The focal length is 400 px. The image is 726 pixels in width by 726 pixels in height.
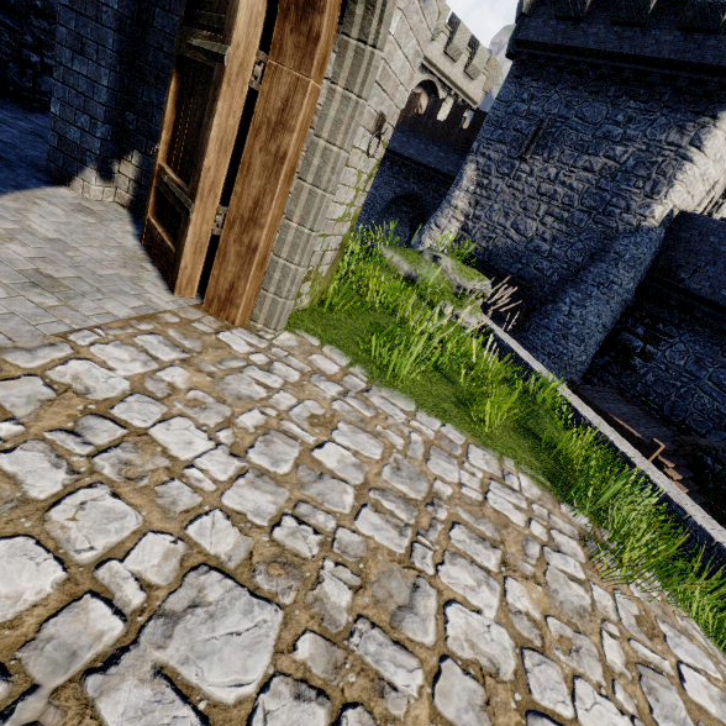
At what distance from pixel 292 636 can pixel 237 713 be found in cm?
34

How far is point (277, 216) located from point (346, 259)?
4598 millimetres

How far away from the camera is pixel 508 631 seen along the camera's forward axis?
2213mm

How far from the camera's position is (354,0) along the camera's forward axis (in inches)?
112

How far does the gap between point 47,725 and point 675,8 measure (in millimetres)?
22286

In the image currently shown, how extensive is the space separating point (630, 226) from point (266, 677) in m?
18.7

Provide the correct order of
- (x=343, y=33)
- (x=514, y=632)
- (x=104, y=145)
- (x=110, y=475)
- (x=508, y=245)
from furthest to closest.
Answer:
1. (x=508, y=245)
2. (x=104, y=145)
3. (x=343, y=33)
4. (x=514, y=632)
5. (x=110, y=475)

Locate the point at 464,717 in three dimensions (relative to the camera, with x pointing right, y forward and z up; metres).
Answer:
(0.46, 1.74, -1.58)

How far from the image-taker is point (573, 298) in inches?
641

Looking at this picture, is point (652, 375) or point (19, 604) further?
point (652, 375)

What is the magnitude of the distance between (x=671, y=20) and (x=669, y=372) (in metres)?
12.8

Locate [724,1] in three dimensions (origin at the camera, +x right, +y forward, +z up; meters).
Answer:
(11.70, 12.57, 11.68)

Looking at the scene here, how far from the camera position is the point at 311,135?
10.9 feet

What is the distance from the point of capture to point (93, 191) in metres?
5.14

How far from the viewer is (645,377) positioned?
16.2 m

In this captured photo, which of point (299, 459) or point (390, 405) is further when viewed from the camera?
point (390, 405)

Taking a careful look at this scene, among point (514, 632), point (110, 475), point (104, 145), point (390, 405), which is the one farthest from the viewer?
point (104, 145)

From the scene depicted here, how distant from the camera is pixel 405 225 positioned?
1236 inches

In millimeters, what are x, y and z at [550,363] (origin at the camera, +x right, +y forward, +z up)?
(8023, 16701, -37)

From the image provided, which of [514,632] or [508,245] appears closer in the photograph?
[514,632]

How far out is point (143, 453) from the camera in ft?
7.34

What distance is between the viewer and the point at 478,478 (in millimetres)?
3438

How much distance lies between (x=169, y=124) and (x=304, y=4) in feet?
6.36
